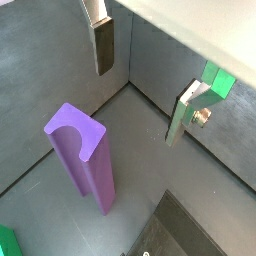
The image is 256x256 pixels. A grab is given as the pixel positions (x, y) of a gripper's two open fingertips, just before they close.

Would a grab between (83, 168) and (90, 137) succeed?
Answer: No

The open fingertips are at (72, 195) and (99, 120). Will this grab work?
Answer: Yes

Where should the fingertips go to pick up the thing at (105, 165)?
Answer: [[76, 202], [95, 114]]

